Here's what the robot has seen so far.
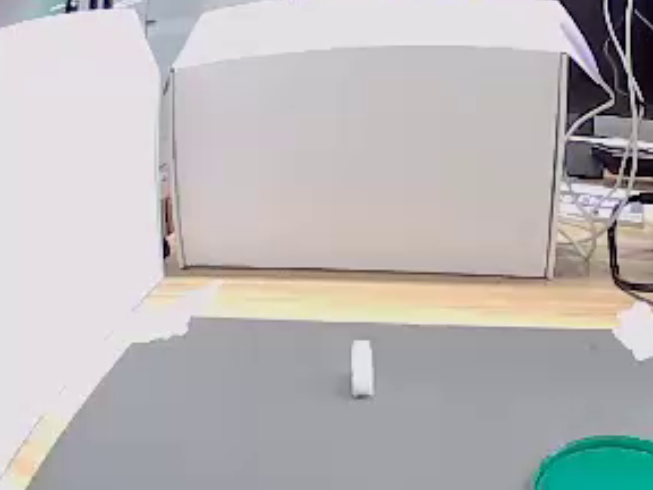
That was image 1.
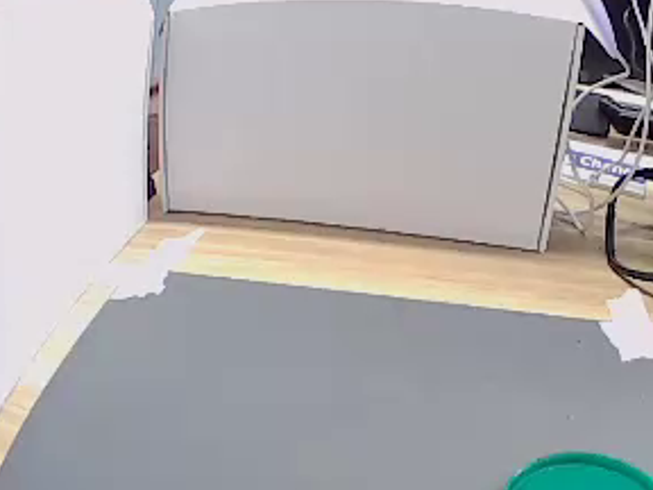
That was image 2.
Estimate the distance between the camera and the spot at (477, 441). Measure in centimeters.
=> approximately 31.1 cm
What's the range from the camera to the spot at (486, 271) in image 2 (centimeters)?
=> approximately 47.2 cm
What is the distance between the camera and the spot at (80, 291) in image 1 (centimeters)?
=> approximately 43.1 cm
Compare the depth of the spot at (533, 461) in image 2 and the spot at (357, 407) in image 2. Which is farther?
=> the spot at (357, 407) in image 2
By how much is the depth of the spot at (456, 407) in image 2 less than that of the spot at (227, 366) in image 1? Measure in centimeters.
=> 8.1 cm
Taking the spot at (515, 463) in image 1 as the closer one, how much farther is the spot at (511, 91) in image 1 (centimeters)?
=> approximately 17.3 cm
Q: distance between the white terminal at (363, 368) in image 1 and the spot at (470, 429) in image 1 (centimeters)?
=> approximately 7.2 cm
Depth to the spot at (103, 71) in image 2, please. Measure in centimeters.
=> approximately 42.5 cm
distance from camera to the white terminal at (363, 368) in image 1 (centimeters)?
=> approximately 36.6 cm
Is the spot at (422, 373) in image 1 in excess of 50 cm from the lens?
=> nope
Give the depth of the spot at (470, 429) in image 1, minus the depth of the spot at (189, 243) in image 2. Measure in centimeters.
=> -19.1 cm
